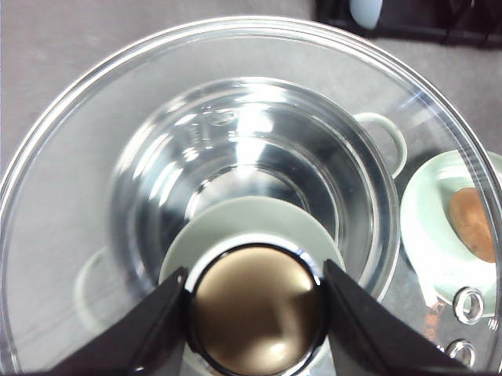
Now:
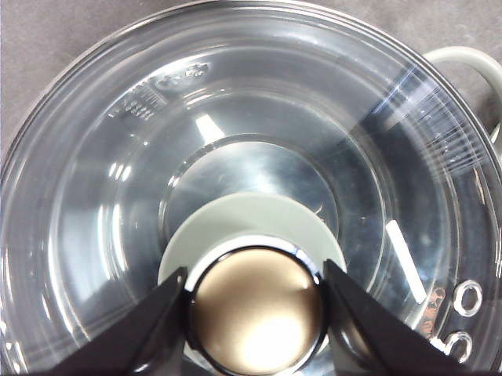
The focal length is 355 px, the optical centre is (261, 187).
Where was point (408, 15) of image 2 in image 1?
[355, 109]
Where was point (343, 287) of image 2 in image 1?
on the gripper
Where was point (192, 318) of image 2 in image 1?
on the gripper
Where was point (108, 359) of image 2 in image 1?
on the gripper
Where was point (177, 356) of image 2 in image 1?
on the gripper
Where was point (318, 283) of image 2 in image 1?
moved
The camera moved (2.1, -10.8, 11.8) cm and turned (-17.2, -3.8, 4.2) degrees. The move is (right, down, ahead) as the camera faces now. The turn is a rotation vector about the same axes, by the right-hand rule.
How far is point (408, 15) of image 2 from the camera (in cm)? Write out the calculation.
In image 1: (355, 109)
Lens distortion: small
Corrected for the turn = (355, 109) rotated by (17.2, 3.8, -4.2) degrees = (384, -27)
Disparity in y = -27 - 15 = -42 px
Pixels from centre = -27 - 187 = -214 px
Depth = (focal length * move down - pixels from centre * move ahead) / disparity = (355 * (-10.8) - (-214) * 11.8) / (-42) = (-3834 - (-2525.2)) / (-42) = -1308.8 / (-42) = 31.2 cm
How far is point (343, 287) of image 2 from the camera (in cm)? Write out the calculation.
In image 1: it moves with the camera, so can't triangulate
Estimated depth ~ 10.4 cm
